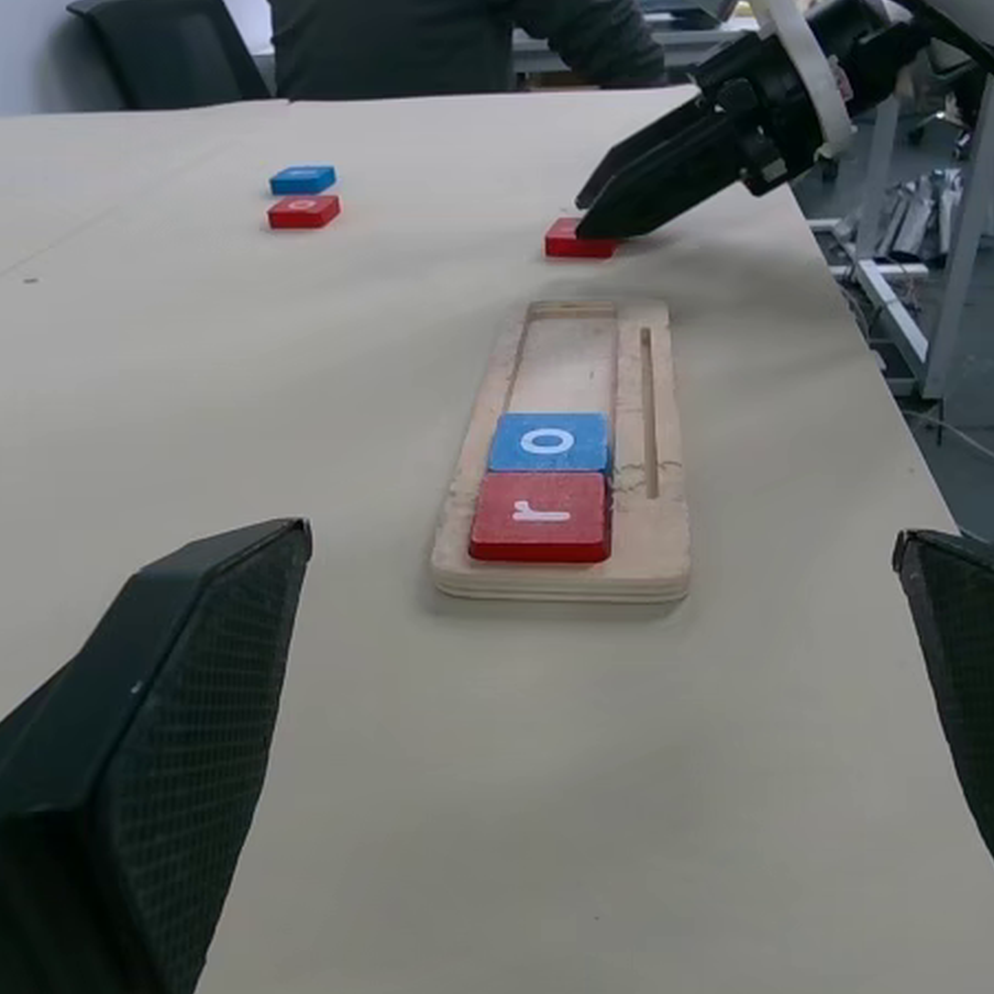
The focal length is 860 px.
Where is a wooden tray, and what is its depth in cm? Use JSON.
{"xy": [572, 357], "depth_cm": 27.4}
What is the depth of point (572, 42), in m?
0.93
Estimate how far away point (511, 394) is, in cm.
25.8
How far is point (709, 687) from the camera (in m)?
0.16
